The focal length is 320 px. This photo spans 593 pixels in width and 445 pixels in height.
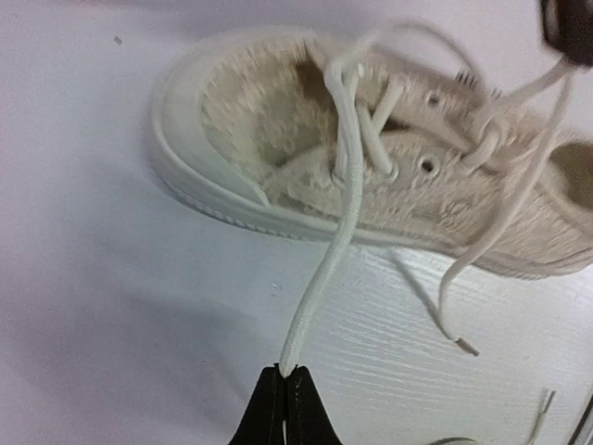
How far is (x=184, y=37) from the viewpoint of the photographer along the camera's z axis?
17.0 centimetres

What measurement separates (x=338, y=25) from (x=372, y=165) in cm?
11.5

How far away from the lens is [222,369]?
6.14 inches

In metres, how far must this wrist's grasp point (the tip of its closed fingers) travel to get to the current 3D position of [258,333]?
0.066

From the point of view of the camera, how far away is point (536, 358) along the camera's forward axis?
5.98 inches

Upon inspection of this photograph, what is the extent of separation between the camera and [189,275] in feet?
0.524

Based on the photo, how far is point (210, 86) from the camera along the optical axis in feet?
0.376

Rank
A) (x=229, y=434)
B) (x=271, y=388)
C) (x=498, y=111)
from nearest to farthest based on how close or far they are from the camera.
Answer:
(x=271, y=388) < (x=498, y=111) < (x=229, y=434)

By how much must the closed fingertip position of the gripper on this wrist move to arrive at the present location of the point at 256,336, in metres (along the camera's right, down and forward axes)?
(-0.017, 0.011, 0.063)

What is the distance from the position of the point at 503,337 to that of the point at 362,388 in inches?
3.70

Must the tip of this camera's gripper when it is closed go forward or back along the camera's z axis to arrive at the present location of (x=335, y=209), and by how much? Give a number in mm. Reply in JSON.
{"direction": "forward", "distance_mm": 19}

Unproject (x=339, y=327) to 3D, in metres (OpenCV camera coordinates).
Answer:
(0.027, 0.058, 0.157)

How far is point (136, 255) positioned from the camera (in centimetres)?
16.1

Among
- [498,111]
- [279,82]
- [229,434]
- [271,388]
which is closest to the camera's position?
[271,388]

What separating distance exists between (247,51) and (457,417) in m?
0.231

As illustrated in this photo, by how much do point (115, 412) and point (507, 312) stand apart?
25.3 cm

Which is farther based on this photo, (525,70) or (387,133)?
(525,70)

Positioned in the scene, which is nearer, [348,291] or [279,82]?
[279,82]

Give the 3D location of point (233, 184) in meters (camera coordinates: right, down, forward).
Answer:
(-0.020, -0.012, 0.115)

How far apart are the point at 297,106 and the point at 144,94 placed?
10.1 centimetres

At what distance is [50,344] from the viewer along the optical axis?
0.516 feet

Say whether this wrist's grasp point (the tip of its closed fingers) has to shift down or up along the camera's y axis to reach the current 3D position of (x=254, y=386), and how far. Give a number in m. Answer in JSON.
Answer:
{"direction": "down", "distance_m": 0.041}

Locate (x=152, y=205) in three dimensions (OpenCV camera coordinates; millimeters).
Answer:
(-75, -6, 163)

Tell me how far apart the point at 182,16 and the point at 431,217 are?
19.1cm

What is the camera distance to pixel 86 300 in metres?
0.159

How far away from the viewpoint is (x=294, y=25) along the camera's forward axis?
16.9 cm

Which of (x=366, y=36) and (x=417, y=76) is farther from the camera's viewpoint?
(x=366, y=36)
